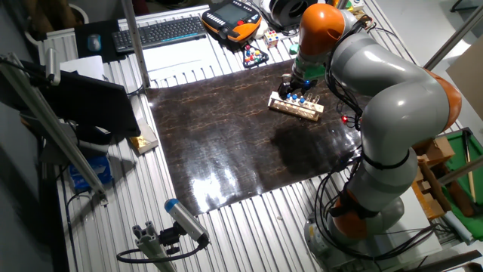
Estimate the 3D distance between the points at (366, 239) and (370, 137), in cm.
36.6
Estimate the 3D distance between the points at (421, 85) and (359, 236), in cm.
45.6
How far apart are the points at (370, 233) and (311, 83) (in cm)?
59.8
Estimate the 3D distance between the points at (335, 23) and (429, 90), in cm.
35.0
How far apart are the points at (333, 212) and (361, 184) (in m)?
0.132
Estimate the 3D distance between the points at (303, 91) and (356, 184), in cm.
52.7
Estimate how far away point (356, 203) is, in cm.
92.0
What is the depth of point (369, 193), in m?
0.887
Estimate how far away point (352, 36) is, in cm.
88.0
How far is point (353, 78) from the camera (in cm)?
84.2
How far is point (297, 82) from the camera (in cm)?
120.9
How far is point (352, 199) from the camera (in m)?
0.931
